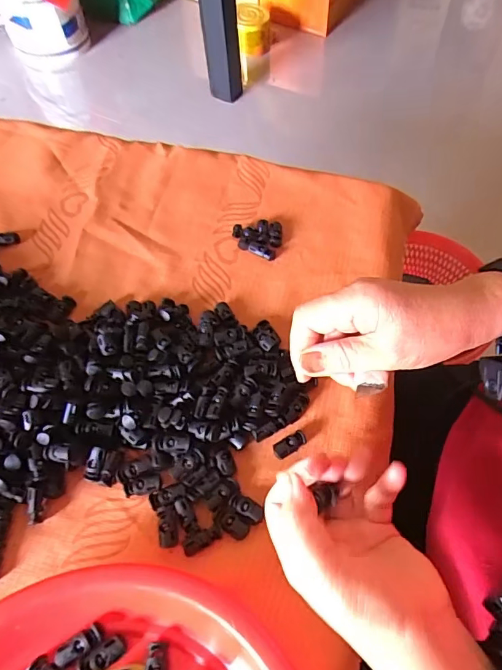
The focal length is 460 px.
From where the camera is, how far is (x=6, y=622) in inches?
11.66

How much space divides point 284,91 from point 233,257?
1622 mm

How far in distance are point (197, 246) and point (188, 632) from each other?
1.111 ft

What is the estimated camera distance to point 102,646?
293mm

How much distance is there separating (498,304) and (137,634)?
0.316 m

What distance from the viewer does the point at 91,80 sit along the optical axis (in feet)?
5.306

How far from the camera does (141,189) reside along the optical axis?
52.8 cm

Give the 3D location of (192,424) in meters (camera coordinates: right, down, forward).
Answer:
(-0.043, 0.070, 0.366)

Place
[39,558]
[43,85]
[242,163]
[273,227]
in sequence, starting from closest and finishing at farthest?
[39,558]
[273,227]
[242,163]
[43,85]

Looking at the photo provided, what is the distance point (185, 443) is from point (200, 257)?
200 mm

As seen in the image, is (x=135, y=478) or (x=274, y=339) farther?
(x=274, y=339)

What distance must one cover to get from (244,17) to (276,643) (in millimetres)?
1788

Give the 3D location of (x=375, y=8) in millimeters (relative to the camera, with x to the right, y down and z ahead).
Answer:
(498, -1285, 1752)

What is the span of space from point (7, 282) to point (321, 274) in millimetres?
294

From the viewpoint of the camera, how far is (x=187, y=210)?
0.511 meters

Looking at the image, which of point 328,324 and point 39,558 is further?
point 39,558

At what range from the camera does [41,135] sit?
0.576 meters

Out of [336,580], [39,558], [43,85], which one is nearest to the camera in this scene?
[336,580]

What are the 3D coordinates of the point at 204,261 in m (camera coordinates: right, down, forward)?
(-0.044, -0.074, 0.474)

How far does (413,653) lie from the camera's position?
0.715ft

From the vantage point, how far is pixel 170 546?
0.334 metres

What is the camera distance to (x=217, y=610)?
11.36 inches

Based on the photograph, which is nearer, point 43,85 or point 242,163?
point 242,163
